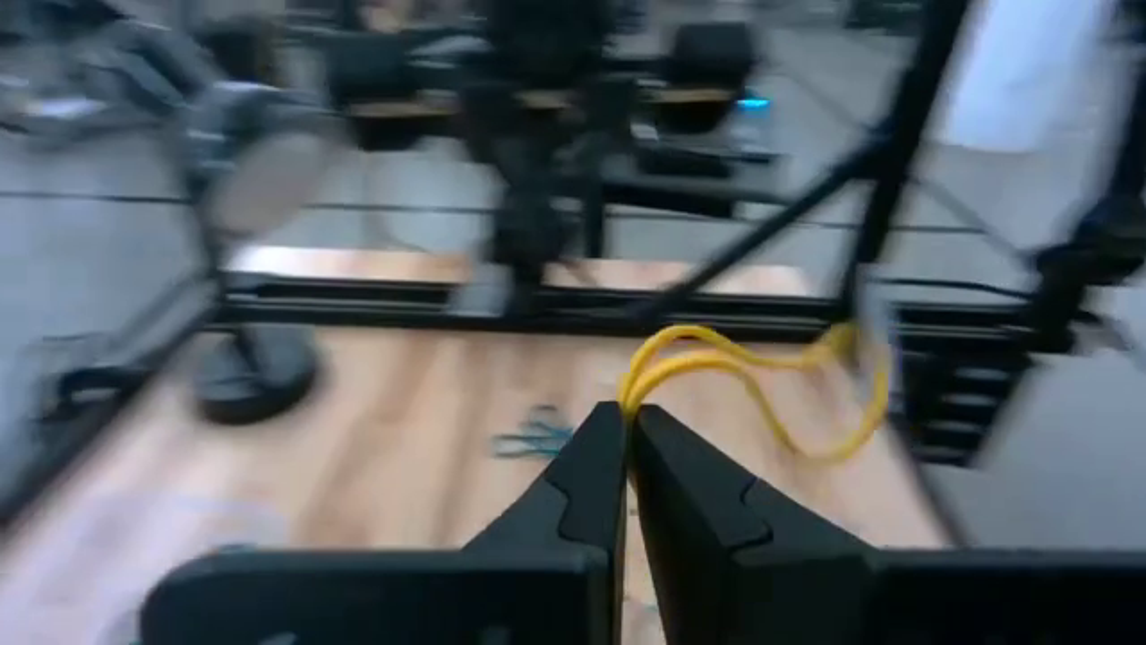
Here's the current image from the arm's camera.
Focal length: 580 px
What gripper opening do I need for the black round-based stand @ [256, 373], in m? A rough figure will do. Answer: 0.11 m
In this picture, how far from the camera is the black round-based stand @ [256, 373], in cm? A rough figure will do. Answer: 56 cm
